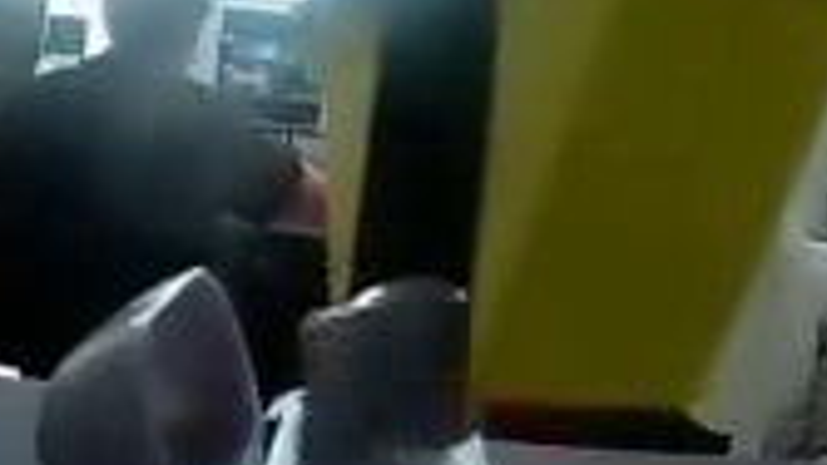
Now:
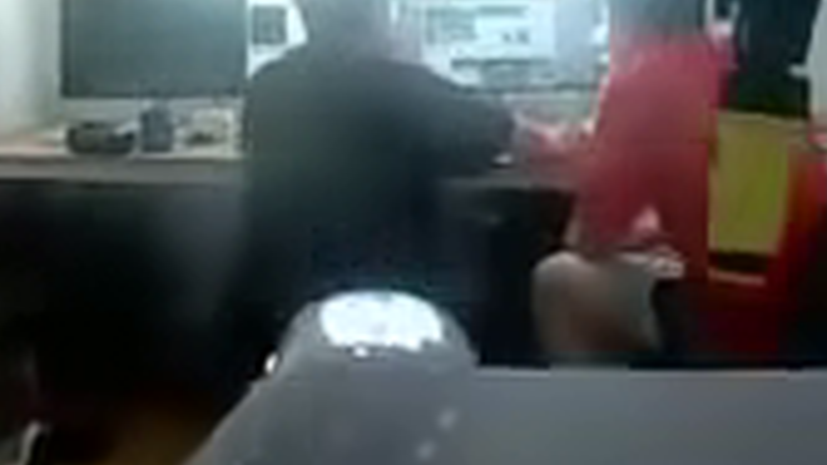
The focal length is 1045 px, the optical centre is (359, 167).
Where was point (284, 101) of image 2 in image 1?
[68, 113]
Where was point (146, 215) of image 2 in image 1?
out of view
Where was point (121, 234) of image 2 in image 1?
out of view
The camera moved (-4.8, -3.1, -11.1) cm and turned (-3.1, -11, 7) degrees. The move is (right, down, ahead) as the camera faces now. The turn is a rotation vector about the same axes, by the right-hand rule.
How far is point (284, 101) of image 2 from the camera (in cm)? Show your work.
Match in image 1: (68, 113)
Lens distortion: too large to triangulate
Depth: about 183.0 cm
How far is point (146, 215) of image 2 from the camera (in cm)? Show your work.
Match in image 1: out of view, so can't triangulate
Depth: about 266.6 cm
